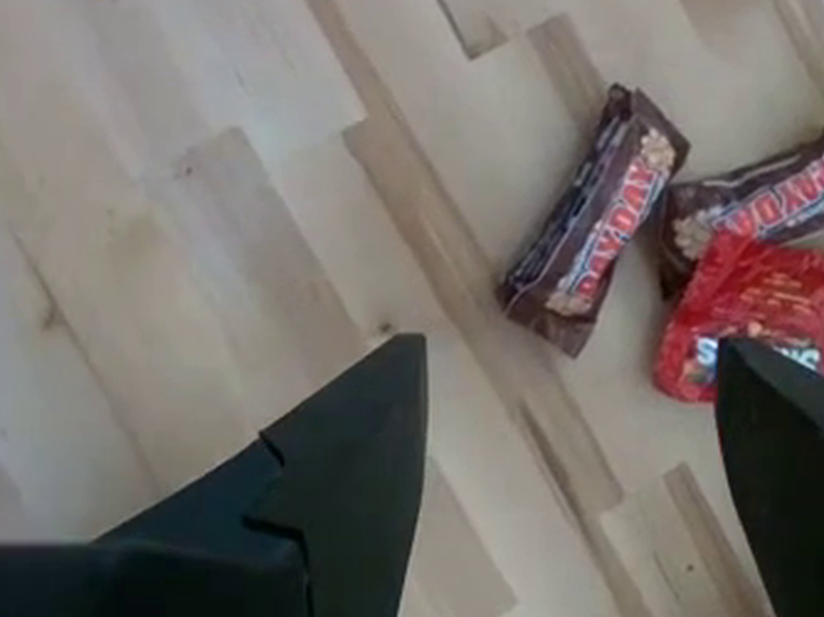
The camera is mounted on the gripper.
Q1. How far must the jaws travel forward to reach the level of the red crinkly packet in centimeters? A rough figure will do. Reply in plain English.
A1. Approximately 20 cm.

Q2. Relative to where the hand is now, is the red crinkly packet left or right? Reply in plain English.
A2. Confirmed: right.

